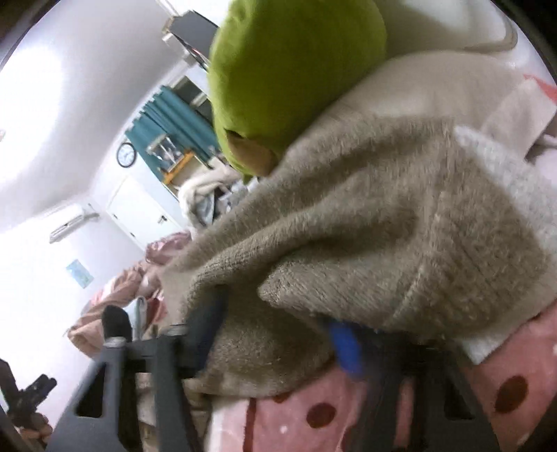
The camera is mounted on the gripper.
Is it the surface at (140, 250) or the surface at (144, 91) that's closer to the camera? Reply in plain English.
Between the surface at (144, 91) and the surface at (140, 250), the nearer to the camera turns out to be the surface at (144, 91).
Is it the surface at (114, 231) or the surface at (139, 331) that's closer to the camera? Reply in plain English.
Between the surface at (139, 331) and the surface at (114, 231), the nearer to the camera turns out to be the surface at (139, 331).
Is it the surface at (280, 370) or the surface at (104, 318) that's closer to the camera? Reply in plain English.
Between the surface at (104, 318) and the surface at (280, 370), the nearer to the camera turns out to be the surface at (280, 370).
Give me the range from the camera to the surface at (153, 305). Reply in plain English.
The camera sees the surface at (153, 305) at a depth of 609 mm.
